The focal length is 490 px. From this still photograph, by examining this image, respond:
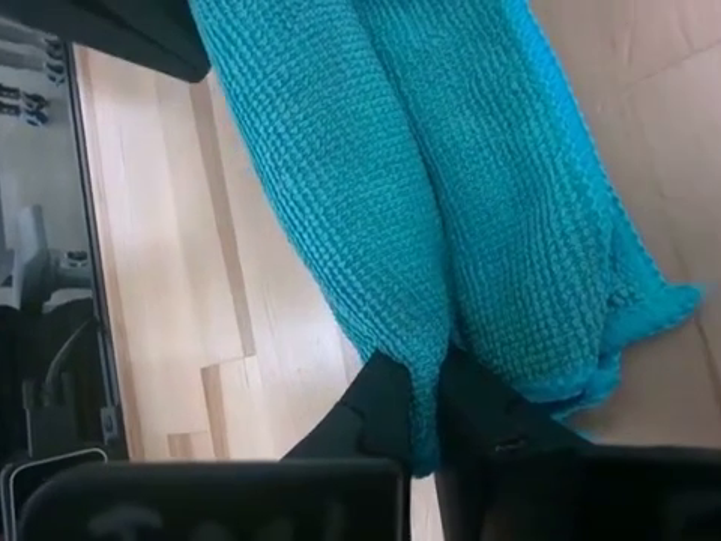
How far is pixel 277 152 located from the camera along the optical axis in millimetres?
105

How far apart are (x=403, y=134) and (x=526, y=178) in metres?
0.029

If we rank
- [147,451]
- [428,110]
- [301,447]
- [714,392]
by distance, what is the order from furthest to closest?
[147,451], [428,110], [714,392], [301,447]

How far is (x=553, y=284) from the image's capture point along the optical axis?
0.321 feet

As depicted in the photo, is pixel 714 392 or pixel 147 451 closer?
pixel 714 392

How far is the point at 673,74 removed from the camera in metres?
0.101

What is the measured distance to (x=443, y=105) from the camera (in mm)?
113

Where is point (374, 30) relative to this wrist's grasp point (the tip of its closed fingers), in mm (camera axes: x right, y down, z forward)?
(-7, -77, 9)

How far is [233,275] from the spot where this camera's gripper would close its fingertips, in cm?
10.9

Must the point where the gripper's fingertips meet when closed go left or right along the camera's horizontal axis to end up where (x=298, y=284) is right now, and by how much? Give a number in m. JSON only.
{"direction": "left", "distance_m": 0.032}

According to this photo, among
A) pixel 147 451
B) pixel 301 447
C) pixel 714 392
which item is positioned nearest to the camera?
pixel 301 447

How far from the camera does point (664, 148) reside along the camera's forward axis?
4.02 inches

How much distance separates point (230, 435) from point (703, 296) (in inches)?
6.71

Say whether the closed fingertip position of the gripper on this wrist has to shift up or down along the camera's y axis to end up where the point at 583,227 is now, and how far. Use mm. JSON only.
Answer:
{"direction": "up", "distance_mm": 28}

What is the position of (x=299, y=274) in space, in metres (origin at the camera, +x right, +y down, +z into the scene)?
(-0.021, 0.001, 0.171)

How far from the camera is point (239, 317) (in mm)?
195

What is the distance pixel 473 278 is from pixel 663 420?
0.047m

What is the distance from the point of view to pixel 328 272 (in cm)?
10.2

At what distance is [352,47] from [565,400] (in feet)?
0.294

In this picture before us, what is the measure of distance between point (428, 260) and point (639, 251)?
42 millimetres

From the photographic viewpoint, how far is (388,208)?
4.11 inches

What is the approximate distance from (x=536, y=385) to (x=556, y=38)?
8.3 cm

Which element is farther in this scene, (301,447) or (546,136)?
(546,136)

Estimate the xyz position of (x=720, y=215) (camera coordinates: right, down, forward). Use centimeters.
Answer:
(7.0, -1.1, 9.4)

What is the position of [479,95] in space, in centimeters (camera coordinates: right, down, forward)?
(2.7, -3.9, 11.0)

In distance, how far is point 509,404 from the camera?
7.3 cm
